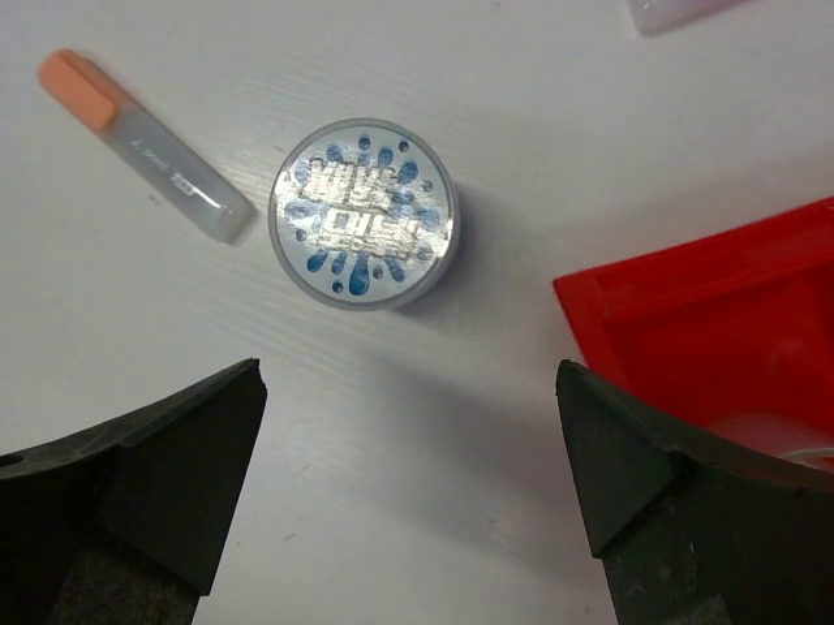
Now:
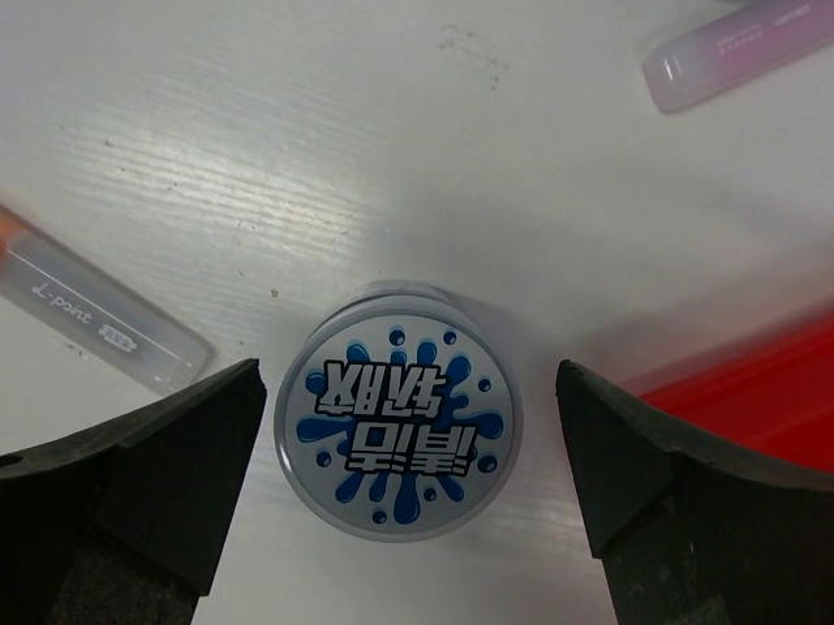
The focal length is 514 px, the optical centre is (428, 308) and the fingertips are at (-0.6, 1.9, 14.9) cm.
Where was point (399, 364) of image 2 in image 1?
[364, 165]
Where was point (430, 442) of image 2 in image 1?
[382, 228]
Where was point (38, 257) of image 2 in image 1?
[138, 121]
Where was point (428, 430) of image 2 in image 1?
[381, 219]
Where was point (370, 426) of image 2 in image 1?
[338, 212]
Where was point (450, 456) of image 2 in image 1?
[395, 243]
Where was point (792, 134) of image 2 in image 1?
[766, 58]
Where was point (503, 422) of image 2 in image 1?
[441, 219]
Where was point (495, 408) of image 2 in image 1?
[436, 207]
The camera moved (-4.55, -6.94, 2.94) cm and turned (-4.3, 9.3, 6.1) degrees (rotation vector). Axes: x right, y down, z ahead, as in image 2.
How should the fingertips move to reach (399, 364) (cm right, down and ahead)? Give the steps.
Same point in image 1: (364, 165)
Lens distortion: small
Corrected for the turn = (364, 165) rotated by (4.3, -9.3, -6.1) degrees = (256, 129)
Shift in y = 129 - 364 = -235 px
Pixels from centre = 129 - 308 = -179 px
Depth = (focal length * move down - pixels from centre * move ahead) / shift = (514 * (-6.94) - (-179) * 2.94) / (-235) = (-3567.16 - (-526.26)) / (-235) = -3040.9 / (-235) = 12.9 cm
Right of the camera = (x - centre x) * depth / focal length = (399 - 428) * 12.9 / 514 = -0.7 cm
Down from the camera = (y - centre y) * depth / focal length = (364 - 308) * 12.9 / 514 = 1.4 cm
Offset = (right, down, depth) - fingertips = (-0.7, 1.4, 12.9) - (-0.6, 1.9, 14.9) = (-0.1, -0.5, -2.0) cm
Would closing now pinch that exact spot? no
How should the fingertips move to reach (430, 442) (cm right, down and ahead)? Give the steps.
Same point in image 1: (382, 228)
Lens distortion: small
Corrected for the turn = (382, 228) rotated by (4.3, -9.3, -6.1) degrees = (284, 195)
Shift in y = 195 - 442 = -247 px
Pixels from centre = 195 - 308 = -113 px
Depth = (focal length * move down - pixels from centre * move ahead) / shift = (514 * (-6.94) - (-113) * 2.94) / (-247) = (-3567.16 - (-332.22)) / (-247) = -3234.94 / (-247) = 13.1 cm
Right of the camera = (x - centre x) * depth / focal length = (430 - 428) * 13.1 / 514 = 0.1 cm
Down from the camera = (y - centre y) * depth / focal length = (442 - 308) * 13.1 / 514 = 3.4 cm
Offset = (right, down, depth) - fingertips = (0.1, 3.4, 13.1) - (-0.6, 1.9, 14.9) = (0.7, 1.5, -1.8) cm
Would closing now pinch that exact spot? yes
